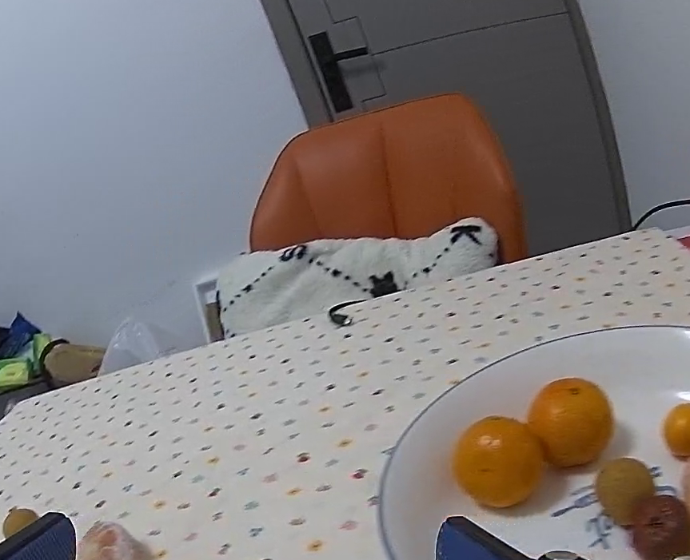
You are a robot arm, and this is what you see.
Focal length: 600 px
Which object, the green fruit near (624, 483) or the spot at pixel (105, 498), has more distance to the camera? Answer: the spot at pixel (105, 498)
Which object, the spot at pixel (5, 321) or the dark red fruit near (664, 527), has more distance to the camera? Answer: the spot at pixel (5, 321)
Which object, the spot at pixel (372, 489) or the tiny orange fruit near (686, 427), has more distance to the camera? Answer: the spot at pixel (372, 489)
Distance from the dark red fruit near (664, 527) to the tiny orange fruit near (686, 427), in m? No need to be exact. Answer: ~0.06 m
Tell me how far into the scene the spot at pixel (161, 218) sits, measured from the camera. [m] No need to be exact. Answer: ~1.76 m
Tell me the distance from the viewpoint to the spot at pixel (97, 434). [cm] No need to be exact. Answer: ~45 cm
